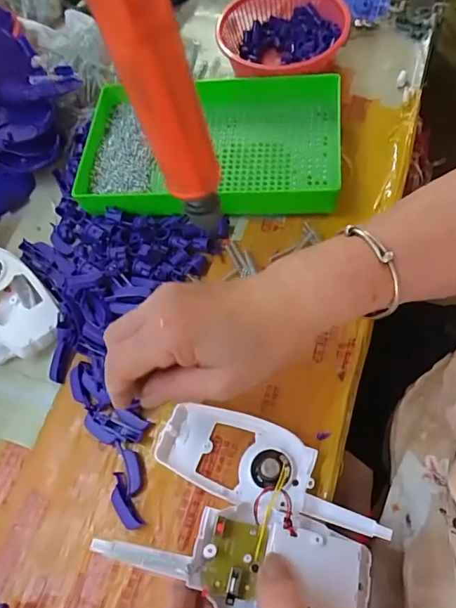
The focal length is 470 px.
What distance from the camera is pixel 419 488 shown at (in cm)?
31.8

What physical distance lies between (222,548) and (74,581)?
0.387 ft

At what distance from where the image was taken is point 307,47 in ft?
1.70

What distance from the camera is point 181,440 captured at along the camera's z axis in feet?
1.17

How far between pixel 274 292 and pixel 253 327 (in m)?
0.02

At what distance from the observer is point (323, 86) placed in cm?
47.0

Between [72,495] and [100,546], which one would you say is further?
[72,495]

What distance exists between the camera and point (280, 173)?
454mm

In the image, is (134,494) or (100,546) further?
(134,494)

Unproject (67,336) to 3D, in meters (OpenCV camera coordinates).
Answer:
(-0.134, 0.028, 0.404)

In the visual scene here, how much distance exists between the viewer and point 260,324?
265 millimetres

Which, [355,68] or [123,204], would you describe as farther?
[355,68]

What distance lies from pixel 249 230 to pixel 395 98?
0.22 meters

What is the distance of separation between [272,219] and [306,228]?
3.7 cm

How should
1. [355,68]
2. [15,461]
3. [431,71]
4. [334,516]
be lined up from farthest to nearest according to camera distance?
[431,71] > [355,68] > [15,461] > [334,516]

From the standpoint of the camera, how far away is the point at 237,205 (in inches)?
16.93

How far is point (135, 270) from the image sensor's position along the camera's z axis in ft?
1.37

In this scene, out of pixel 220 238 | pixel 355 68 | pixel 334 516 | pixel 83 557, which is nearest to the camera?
pixel 334 516

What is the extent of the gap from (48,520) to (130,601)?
0.08 m

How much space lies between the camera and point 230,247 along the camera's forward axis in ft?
1.43

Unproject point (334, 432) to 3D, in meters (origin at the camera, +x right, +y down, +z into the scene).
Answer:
(0.078, 0.094, 0.336)

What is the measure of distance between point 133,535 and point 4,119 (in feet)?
1.42

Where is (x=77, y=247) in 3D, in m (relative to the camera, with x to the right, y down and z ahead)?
(-0.140, -0.052, 0.456)
